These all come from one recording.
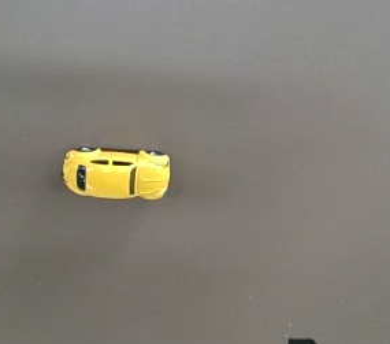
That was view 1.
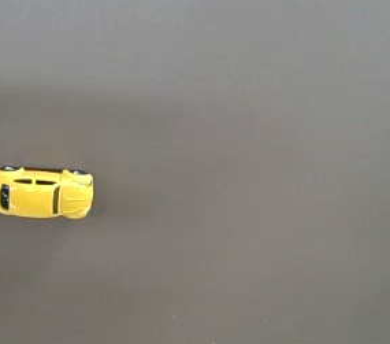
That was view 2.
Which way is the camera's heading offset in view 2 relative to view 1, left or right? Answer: right
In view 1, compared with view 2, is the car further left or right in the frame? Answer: right
